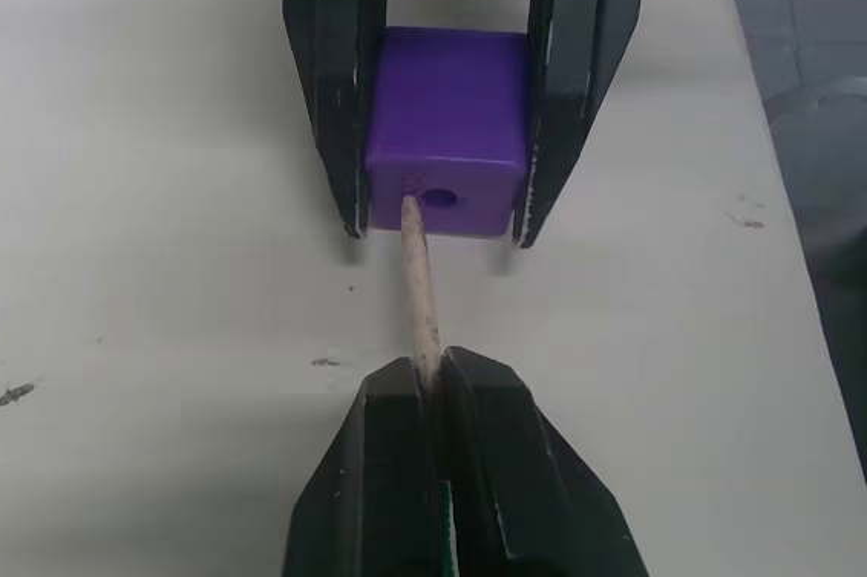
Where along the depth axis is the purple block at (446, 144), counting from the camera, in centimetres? About 10.2 cm from the camera.
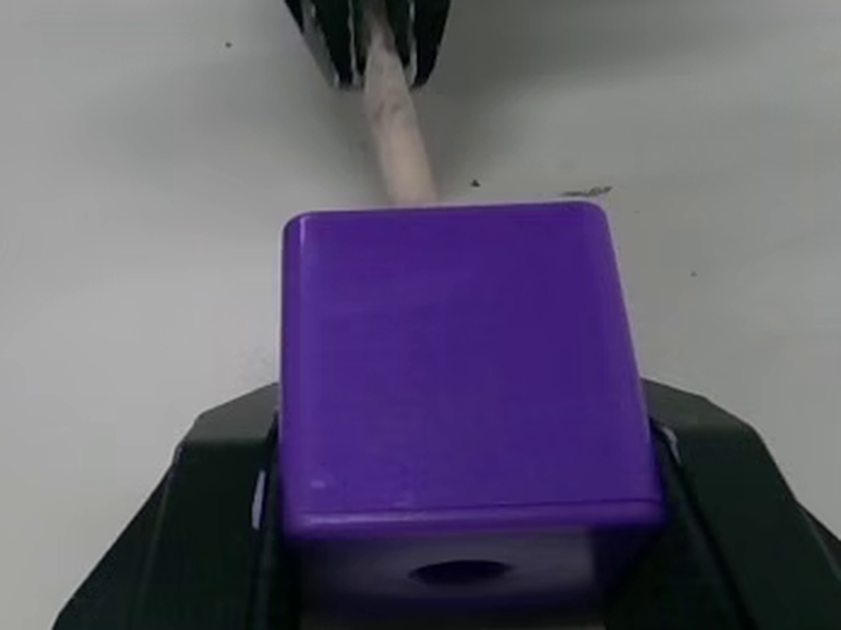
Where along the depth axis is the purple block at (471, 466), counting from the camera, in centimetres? About 7.1 cm from the camera.
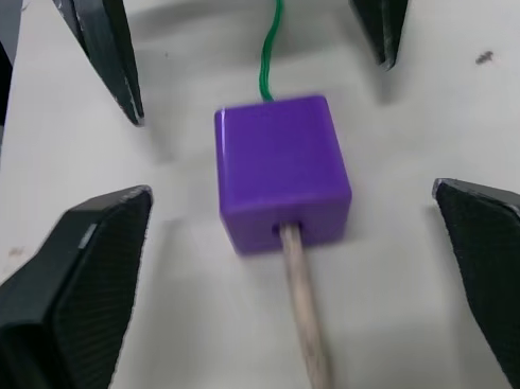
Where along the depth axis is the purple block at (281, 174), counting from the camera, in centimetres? About 9.3 cm from the camera.
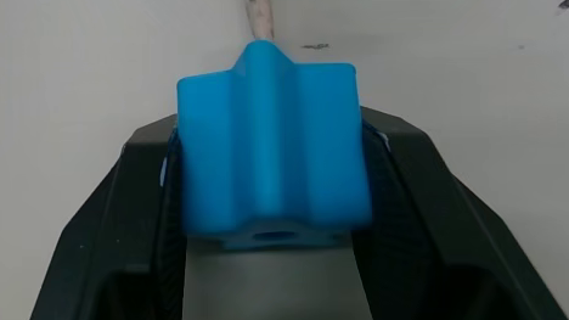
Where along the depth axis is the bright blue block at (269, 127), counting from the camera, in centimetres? About 7.2 cm from the camera.
